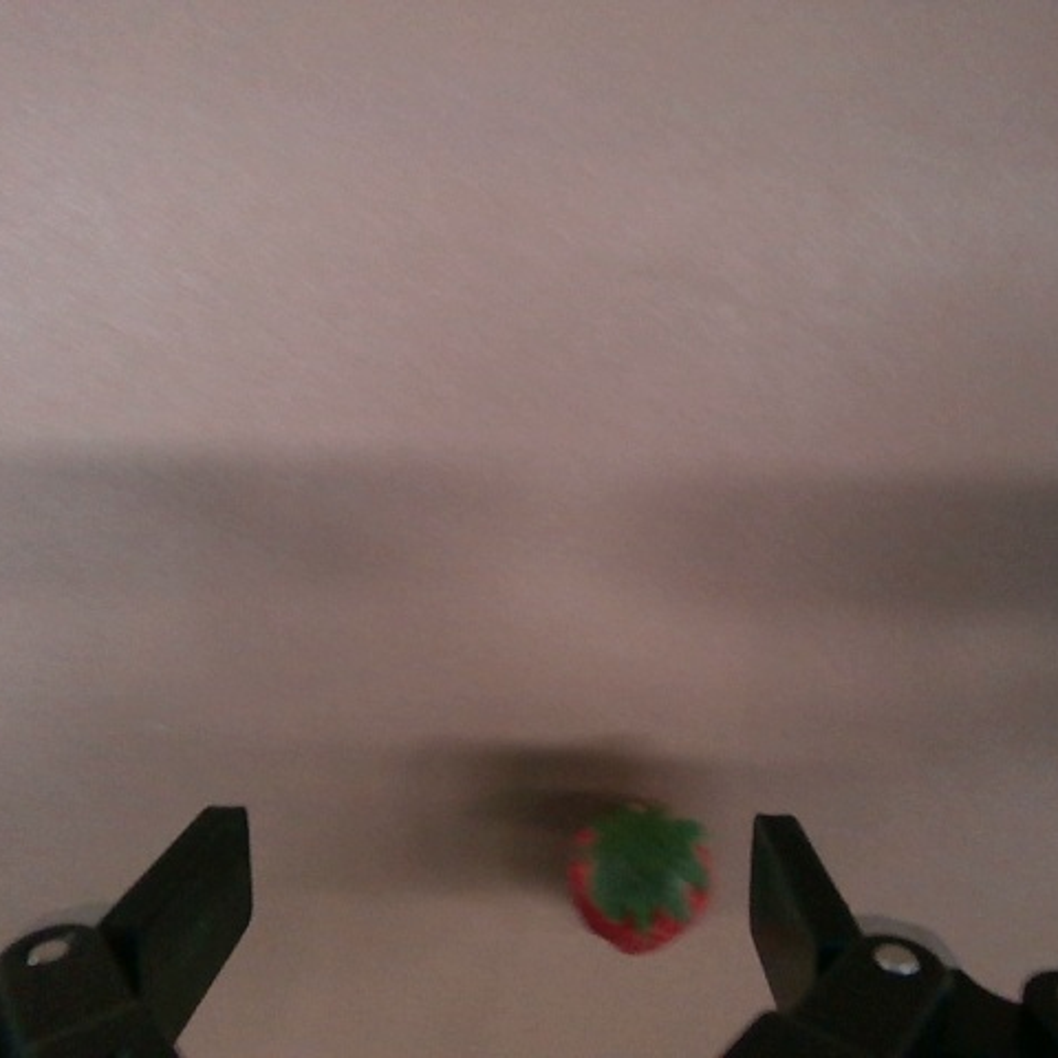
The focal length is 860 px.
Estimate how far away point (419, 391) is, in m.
0.18
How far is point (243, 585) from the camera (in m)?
0.19
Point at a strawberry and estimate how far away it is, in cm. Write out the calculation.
Location: (640, 873)
Opposite edges: (628, 803), (650, 951)
Apparent size = sqrt((650 - 628)^2 + (951 - 803)^2) = 150 px
True size: about 3.1 cm
Depth = focal length * true size / apparent size = 860 * 3.1 / 150 = 17.8 cm
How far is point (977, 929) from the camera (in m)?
0.21
